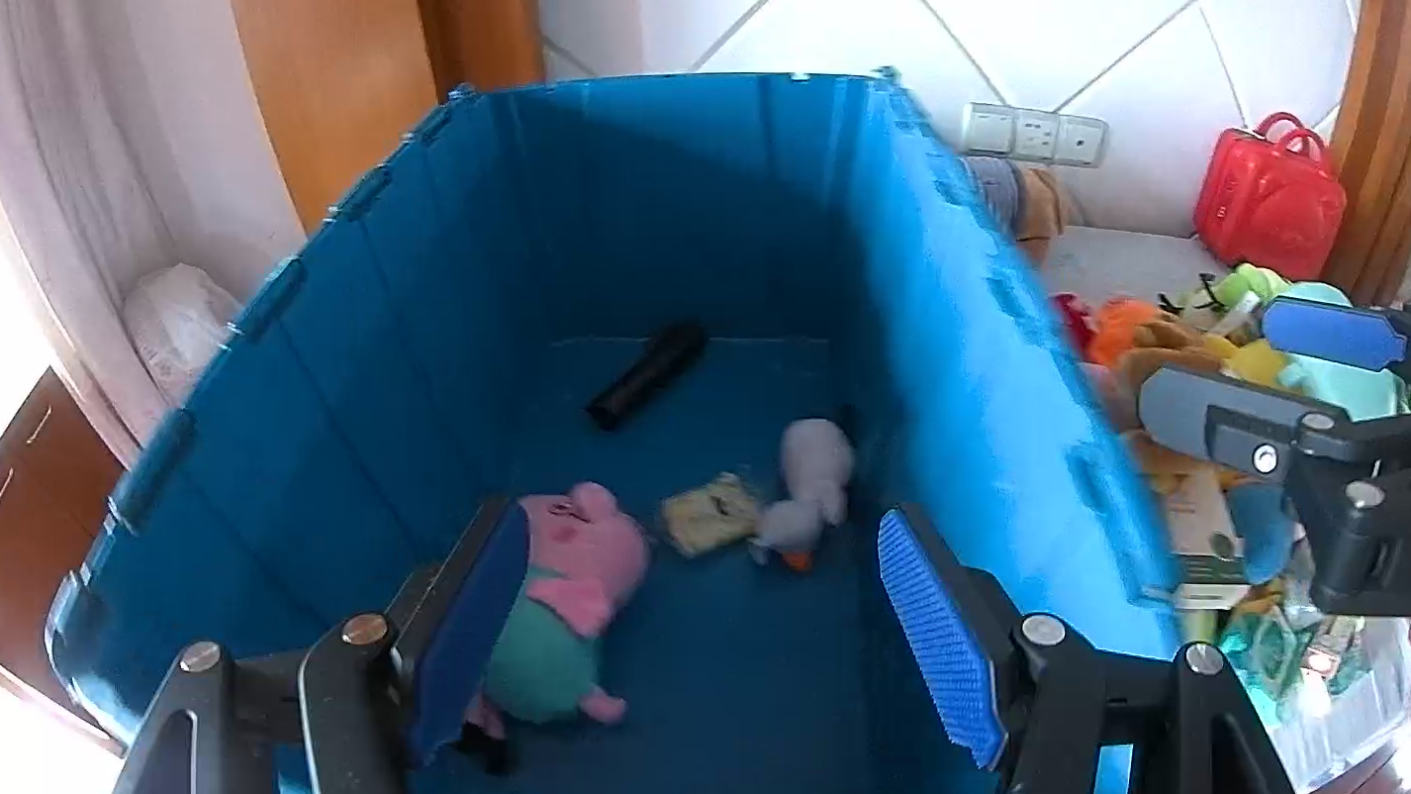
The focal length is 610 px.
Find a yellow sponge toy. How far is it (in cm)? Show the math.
Location: (709, 511)
Edges: (667, 537), (756, 496)
Apparent span = √((756 − 667)² + (537 − 496)²) = 98 px
Actual span ≈ 8.2 cm
Distance = focal length × actual span ÷ apparent span = 610 × 8.2 ÷ 98 = 51.0 cm
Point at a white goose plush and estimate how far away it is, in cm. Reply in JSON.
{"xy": [808, 482], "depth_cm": 47.9}
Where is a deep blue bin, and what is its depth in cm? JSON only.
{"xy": [383, 313], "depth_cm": 36.9}
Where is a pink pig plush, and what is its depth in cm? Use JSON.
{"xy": [571, 600], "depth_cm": 37.3}
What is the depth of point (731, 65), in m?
0.785
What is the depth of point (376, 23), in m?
0.591
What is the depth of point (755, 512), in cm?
49.3
